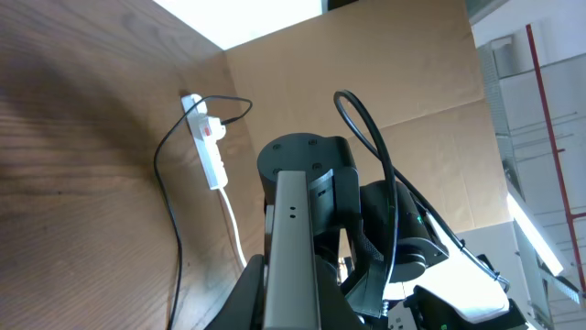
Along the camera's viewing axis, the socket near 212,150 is 25.7 inches out.
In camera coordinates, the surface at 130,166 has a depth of 16.4 inches.
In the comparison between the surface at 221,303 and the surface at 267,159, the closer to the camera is the surface at 267,159.
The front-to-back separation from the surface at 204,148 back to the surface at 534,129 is 101.7 inches.
